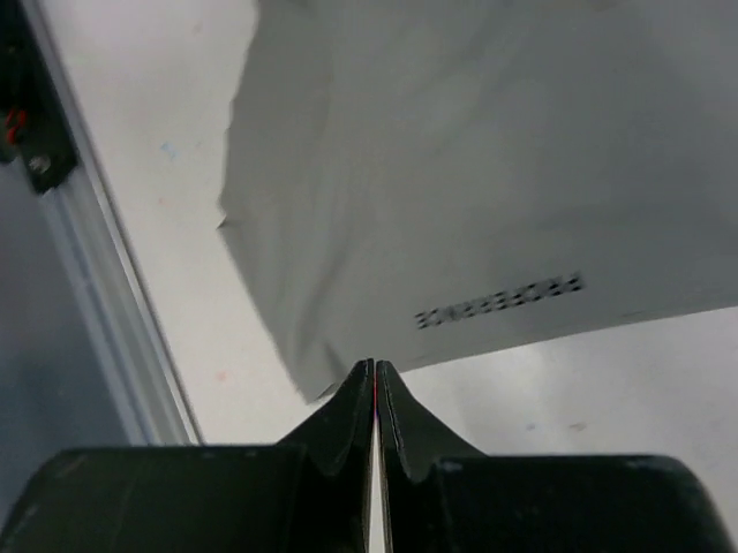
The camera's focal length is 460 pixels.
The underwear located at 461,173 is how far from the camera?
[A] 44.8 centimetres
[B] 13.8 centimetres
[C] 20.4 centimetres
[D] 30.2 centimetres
C
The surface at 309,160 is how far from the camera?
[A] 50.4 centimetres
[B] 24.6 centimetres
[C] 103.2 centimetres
B
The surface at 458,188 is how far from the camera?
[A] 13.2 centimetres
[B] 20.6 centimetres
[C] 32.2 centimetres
B
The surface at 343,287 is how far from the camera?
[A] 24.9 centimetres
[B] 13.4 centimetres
A
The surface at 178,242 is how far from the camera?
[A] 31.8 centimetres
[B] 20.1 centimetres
A
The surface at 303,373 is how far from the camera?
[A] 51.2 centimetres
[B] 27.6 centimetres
B
